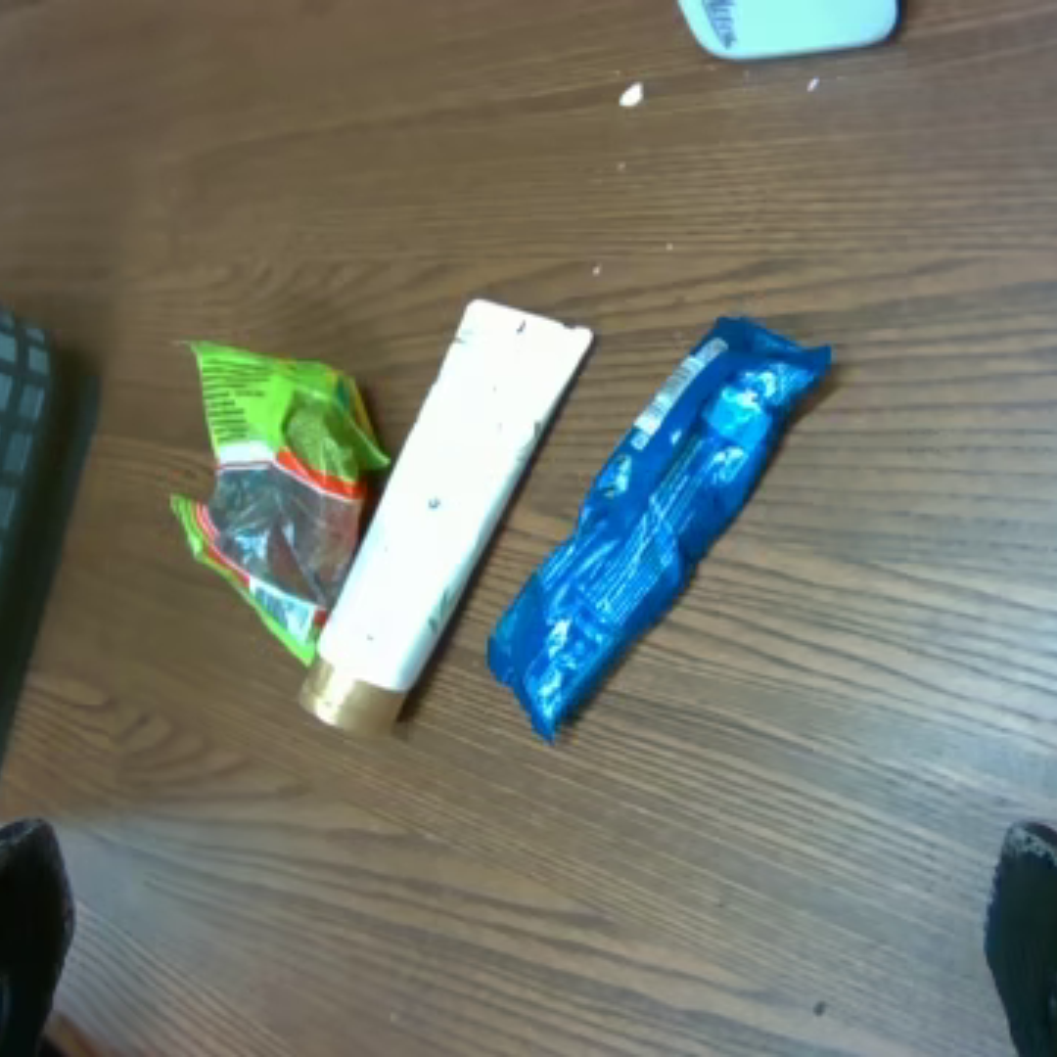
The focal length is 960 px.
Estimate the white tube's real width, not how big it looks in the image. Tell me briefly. Maybe 5 centimetres.
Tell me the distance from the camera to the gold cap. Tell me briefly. Estimated at 44 centimetres.
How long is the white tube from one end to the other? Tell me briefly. Roughly 22 centimetres at its longest.
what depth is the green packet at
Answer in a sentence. The camera is 49 centimetres from the green packet.
